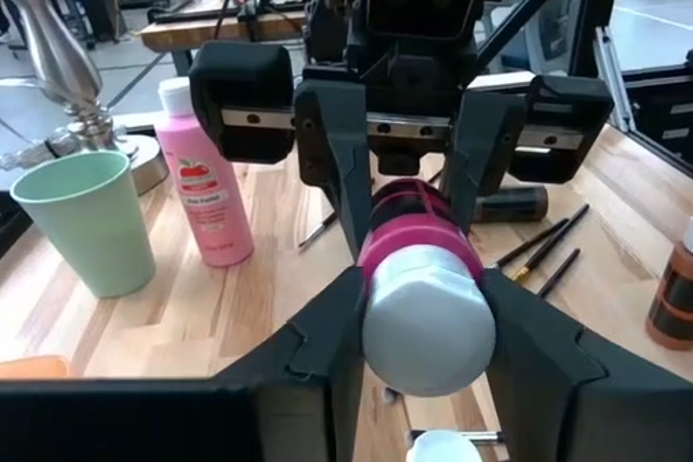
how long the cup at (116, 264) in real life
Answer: 5 in.
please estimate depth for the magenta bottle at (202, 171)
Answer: 14 in.
